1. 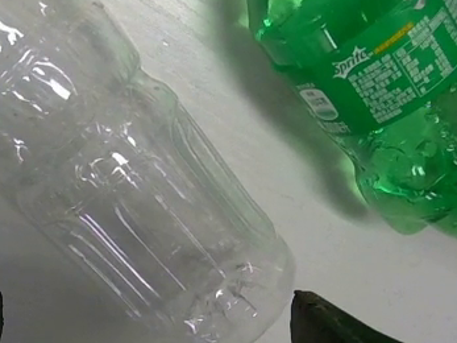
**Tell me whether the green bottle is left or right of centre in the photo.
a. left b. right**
b

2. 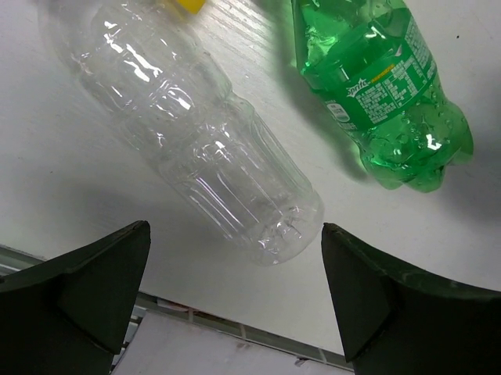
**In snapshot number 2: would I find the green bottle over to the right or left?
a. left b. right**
b

